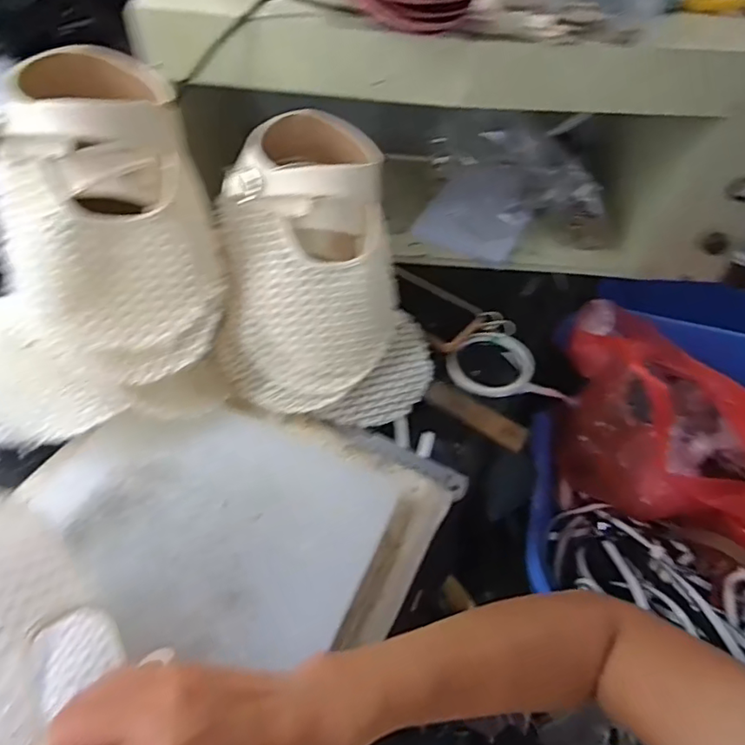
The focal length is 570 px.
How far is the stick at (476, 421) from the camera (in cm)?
56.3
